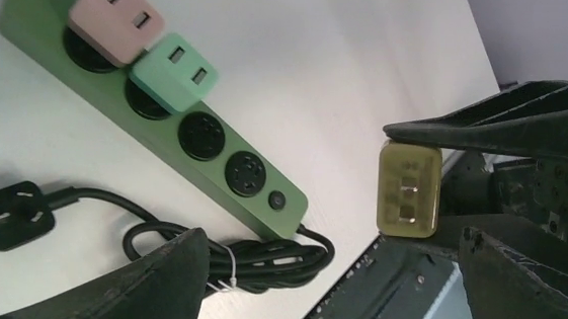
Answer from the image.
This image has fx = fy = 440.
**Sweeping the pink adapter at (115, 17) away from the green power strip at (222, 156) means moving it which way in the image, left or right?
(a) right (b) left**
b

**Quick one: tapping the pink adapter at (115, 17) to move it nearer the green power strip at (222, 156). left or right side, as seen in the image?
(a) right (b) left**
b

**Which side should I shove the mint adapter at (172, 73) from, right or left, so it slides out of the frame across the closer side edge?
(a) right (b) left**
a

